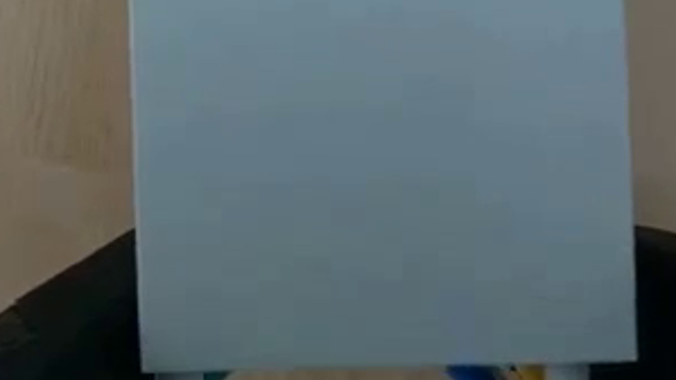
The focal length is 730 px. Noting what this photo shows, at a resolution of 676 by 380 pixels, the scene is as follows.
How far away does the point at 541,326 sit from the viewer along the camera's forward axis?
0.248 ft

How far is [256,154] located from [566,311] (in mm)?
34

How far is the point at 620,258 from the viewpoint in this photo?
75mm

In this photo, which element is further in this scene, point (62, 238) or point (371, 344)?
point (62, 238)

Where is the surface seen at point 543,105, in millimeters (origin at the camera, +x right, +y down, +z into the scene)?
(20, -8, 73)

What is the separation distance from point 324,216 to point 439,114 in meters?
0.01

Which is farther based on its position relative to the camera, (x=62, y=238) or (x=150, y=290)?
(x=62, y=238)

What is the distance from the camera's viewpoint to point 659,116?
0.12m

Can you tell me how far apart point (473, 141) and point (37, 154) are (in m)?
0.08

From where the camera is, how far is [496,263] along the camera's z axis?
0.07m

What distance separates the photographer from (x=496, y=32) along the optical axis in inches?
2.82

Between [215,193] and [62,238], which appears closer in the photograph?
[215,193]

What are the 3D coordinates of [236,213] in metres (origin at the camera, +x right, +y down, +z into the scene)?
(-0.010, 0.002, 0.073)

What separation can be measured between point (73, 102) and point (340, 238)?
7.1cm

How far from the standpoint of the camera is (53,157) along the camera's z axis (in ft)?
0.41

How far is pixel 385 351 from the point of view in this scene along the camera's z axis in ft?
0.25

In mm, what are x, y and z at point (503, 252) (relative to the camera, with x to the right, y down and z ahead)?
(16, 6, 74)

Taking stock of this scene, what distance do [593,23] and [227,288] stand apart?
45 mm

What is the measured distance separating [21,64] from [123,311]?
6.9 centimetres

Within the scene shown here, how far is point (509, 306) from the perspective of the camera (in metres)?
0.07

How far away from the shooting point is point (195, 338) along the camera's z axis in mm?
75
